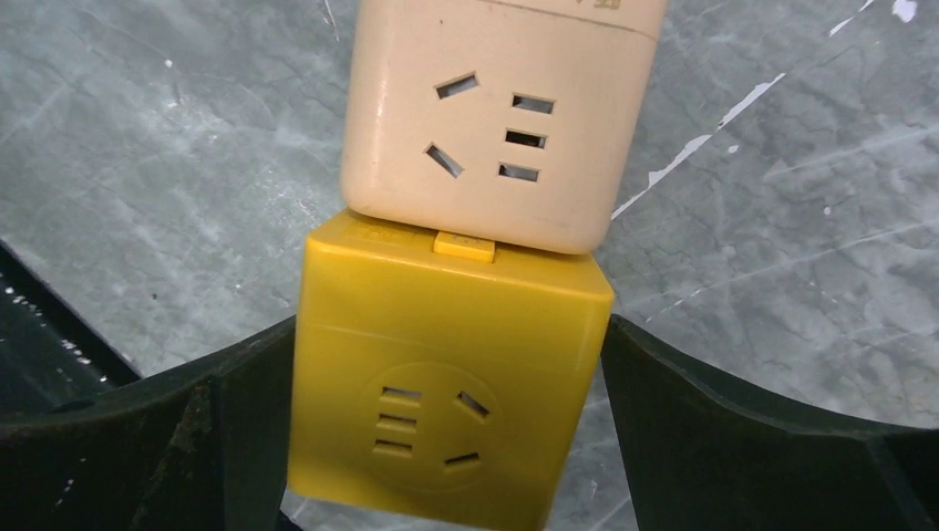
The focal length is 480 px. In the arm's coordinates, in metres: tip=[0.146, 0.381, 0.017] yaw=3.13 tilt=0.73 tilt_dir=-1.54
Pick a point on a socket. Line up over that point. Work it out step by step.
Socket: pixel (497, 87)
Going straight down, the gripper lands at: (459, 323)
Offset right in the image ~ 0.011 m
Offset up in the image ~ 0.059 m
Image right, in the arm's axes = (cos(yaw), sin(yaw)) = (cos(3.13), sin(3.13)) = (-1.000, 0.012)
Image up, in the arm's axes = (-sin(yaw), cos(yaw)) = (-0.012, -1.000)
Move = offset right * image right + offset up * image up = 0.011 * (-1.000, 0.012) + 0.059 * (-0.012, -1.000) = (-0.012, -0.059) m
Goal = tip + move = (0.146, 0.381) + (-0.012, -0.059) = (0.134, 0.322) m
Length of the move = sqrt((-0.012)**2 + (-0.059)**2) = 0.060 m
Lined up before the move (within 0.02 m)? 0.060 >= 0.02, so no
